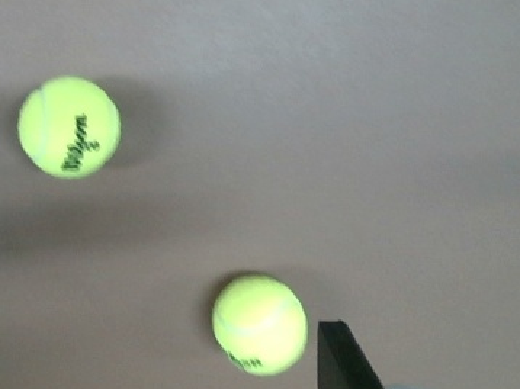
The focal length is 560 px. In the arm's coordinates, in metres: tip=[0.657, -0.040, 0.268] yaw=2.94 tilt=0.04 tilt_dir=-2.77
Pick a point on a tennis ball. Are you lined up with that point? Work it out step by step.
Tennis ball: at (67, 119)
Where the gripper would land: (161, 174)
Error right in the picture ≈ -0.060 m
Error up in the picture ≈ 0.048 m
Picture right, in the arm's axes = (cos(yaw), sin(yaw)) = (cos(2.94), sin(2.94)) = (-0.980, 0.200)
Picture up, in the arm's axes = (-sin(yaw), cos(yaw)) = (-0.200, -0.980)
Move = error right × picture right + error up × picture up = -0.060 × (-0.980, 0.200) + 0.048 × (-0.200, -0.980) = (0.049, -0.059) m
New position = tip + move = (0.657, -0.040) + (0.049, -0.059) = (0.706, -0.099) m
Distance to move = √(0.049² + (-0.059)²) = 0.077 m
Lined up (within 0.02 m)? 0.077 ≥ 0.02, so no
